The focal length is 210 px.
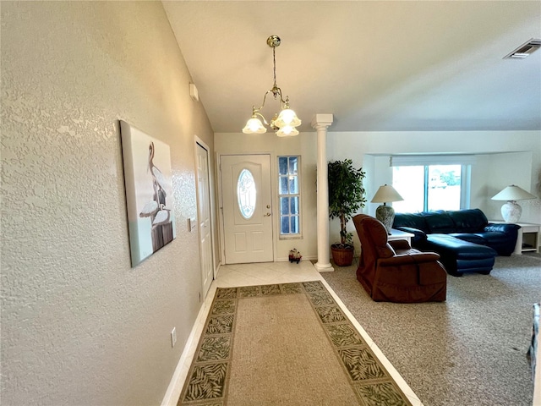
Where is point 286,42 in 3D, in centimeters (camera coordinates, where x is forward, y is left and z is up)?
(203, -15, 153)

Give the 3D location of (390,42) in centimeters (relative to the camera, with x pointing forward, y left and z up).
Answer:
(207, -117, 156)

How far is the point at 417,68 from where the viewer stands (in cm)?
244

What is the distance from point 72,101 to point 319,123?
3090 mm

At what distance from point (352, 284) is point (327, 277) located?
15.7 inches

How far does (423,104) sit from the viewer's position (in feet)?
10.5

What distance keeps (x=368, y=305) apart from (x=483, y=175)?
15.1 ft

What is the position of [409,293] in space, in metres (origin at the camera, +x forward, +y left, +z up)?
(2.43, -1.59, -1.04)

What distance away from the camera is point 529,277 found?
9.73ft

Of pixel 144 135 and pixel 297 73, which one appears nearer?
pixel 144 135

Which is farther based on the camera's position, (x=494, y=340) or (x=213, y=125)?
(x=213, y=125)

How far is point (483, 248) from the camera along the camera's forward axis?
10.1ft

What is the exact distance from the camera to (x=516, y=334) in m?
1.92

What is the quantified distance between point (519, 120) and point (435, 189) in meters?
1.70

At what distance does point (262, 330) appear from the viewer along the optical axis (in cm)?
207

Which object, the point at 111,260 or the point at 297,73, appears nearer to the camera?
the point at 111,260

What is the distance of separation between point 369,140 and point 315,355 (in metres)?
3.67

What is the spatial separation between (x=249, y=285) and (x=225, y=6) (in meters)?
3.05

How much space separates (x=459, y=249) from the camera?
306cm

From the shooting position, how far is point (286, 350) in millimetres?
1804

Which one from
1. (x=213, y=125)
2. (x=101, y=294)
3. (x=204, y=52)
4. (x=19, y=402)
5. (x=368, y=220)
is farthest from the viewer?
(x=213, y=125)

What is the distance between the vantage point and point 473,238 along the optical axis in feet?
12.0

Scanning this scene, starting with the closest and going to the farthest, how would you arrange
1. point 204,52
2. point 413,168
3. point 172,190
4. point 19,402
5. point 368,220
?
1. point 19,402
2. point 172,190
3. point 204,52
4. point 368,220
5. point 413,168
